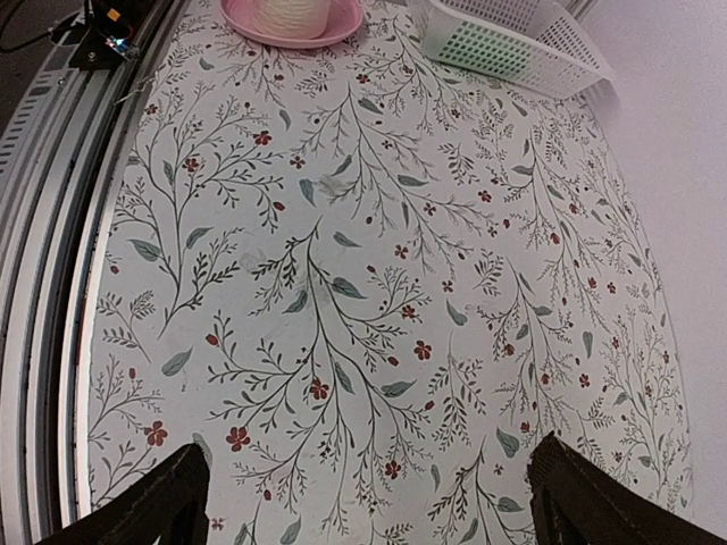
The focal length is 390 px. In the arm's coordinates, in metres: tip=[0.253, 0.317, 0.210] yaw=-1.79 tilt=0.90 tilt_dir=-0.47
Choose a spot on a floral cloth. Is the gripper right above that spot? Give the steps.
Floral cloth: pixel (382, 277)
Spot straight below the gripper: (291, 444)
Gap right in the picture: about 0.076 m
Gap up in the picture: about 0.142 m
Picture right, in the arm's axes = (cos(yaw), sin(yaw)) = (cos(-1.79), sin(-1.79)) = (-0.217, -0.976)
Picture up, in the arm's axes = (-sin(yaw), cos(yaw)) = (0.976, -0.217)
Move = gap right * picture right + gap up * picture up = 0.076 * (-0.217, -0.976) + 0.142 * (0.976, -0.217) = (0.122, -0.105) m
New position = tip + move = (0.253, 0.317) + (0.122, -0.105) = (0.375, 0.212) m
Distance to move = sqrt(0.122^2 + (-0.105)^2) = 0.161 m
Lined up (within 0.02 m)? 0.161 >= 0.02, so no
